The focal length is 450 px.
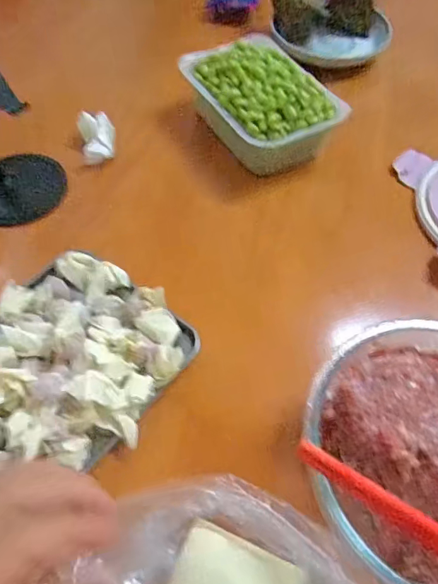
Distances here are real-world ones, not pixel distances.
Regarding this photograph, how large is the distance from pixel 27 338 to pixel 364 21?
0.591 meters

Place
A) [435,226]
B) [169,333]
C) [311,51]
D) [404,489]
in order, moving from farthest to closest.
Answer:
[311,51] > [435,226] > [169,333] > [404,489]

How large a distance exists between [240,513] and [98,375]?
0.132 meters

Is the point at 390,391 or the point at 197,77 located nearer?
the point at 390,391

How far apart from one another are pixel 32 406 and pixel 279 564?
19.1 cm

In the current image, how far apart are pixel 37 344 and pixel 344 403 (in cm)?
22.2

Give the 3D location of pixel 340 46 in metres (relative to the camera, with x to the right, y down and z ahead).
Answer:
(0.167, -0.337, 0.621)

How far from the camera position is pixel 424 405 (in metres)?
0.285

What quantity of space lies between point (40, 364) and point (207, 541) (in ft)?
0.565

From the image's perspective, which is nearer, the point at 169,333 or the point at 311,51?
the point at 169,333

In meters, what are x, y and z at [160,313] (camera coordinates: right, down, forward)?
(-0.046, 0.017, 0.360)

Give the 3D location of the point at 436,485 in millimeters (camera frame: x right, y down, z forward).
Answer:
(125, 111, 260)

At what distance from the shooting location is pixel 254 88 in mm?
455

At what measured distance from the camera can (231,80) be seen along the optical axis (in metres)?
0.468

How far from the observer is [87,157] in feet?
1.543

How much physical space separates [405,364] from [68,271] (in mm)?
279

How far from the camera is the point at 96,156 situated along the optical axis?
474 millimetres

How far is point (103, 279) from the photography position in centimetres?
37.8

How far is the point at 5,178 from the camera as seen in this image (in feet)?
1.520

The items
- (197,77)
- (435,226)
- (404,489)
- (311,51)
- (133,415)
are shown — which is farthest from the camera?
(311,51)

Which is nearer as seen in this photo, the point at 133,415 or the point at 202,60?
the point at 133,415

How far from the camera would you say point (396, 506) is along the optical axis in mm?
191

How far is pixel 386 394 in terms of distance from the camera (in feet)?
0.953
